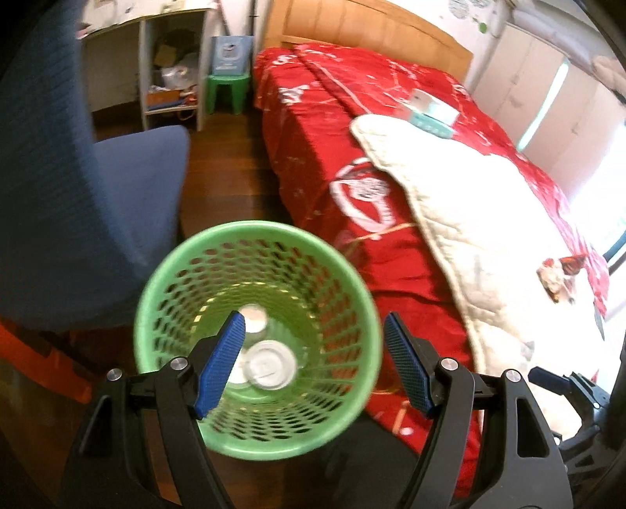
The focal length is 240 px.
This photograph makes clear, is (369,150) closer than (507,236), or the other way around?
(507,236)

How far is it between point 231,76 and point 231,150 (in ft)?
1.889

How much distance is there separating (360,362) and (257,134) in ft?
4.345

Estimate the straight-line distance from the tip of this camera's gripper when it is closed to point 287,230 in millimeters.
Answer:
178

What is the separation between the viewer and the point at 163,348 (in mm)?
222

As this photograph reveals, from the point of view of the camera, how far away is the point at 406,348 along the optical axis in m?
0.086

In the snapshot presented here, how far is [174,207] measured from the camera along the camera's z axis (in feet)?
1.076

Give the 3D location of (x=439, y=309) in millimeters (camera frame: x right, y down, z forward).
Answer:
(153, 69, 263)

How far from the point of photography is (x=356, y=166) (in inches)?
16.37

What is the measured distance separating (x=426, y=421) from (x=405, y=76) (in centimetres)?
159.3

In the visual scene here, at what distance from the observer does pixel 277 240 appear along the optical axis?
30.2cm

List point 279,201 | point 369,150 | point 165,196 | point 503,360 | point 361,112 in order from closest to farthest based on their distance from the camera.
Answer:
point 503,360 < point 165,196 < point 369,150 < point 361,112 < point 279,201

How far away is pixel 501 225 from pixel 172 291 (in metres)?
0.475

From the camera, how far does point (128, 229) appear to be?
257 mm

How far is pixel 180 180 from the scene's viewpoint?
1.175 ft

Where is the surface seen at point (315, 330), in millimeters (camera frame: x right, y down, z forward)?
(2, 138, 418)

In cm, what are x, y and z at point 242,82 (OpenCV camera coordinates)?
(-44.3, -105.0, 116.4)

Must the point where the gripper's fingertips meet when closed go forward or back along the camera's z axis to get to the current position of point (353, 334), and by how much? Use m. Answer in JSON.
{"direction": "forward", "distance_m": 0.156}

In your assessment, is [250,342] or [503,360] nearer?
[503,360]

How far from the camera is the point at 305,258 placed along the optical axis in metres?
0.315

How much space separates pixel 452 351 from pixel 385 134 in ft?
1.309

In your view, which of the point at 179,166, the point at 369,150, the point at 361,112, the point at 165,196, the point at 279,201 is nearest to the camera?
the point at 165,196

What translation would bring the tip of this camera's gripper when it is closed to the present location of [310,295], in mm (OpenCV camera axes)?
(-7, 33, 255)

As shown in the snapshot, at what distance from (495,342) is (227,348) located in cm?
26.4

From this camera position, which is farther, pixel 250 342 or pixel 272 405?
pixel 250 342

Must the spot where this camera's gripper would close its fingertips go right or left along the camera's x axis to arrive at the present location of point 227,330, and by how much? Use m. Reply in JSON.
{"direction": "left", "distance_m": 0.037}

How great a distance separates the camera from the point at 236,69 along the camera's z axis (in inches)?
43.86
